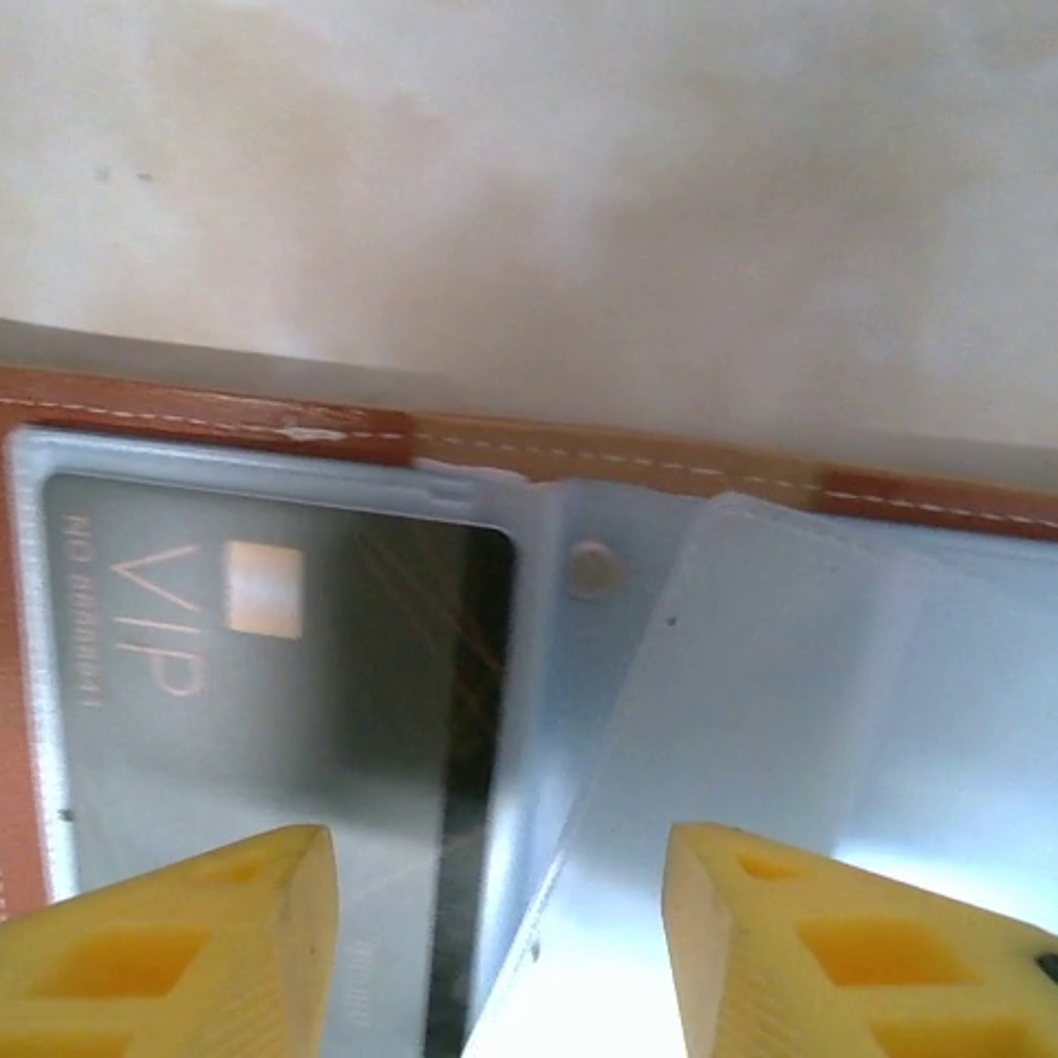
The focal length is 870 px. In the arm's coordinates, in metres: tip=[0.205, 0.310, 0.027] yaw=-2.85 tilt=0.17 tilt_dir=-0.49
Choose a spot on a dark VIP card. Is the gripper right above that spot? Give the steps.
Dark VIP card: pixel (272, 662)
Going straight down, the gripper lands at: (513, 795)
Offset right in the picture ≈ -0.028 m
Offset up in the picture ≈ 0.017 m
Picture right, in the arm's axes = (cos(yaw), sin(yaw)) = (cos(-2.85), sin(-2.85)) = (-0.958, -0.287)
Picture up, in the arm's axes = (-sin(yaw), cos(yaw)) = (0.287, -0.958)
Move = offset right * picture right + offset up * picture up = -0.028 * (-0.958, -0.287) + 0.017 * (0.287, -0.958) = (0.032, -0.008) m
New position = tip + move = (0.205, 0.310) + (0.032, -0.008) = (0.237, 0.302) m
Distance to move = sqrt(0.032^2 + (-0.008)^2) = 0.033 m
Lined up (within 0.02 m)? 0.033 >= 0.02, so no
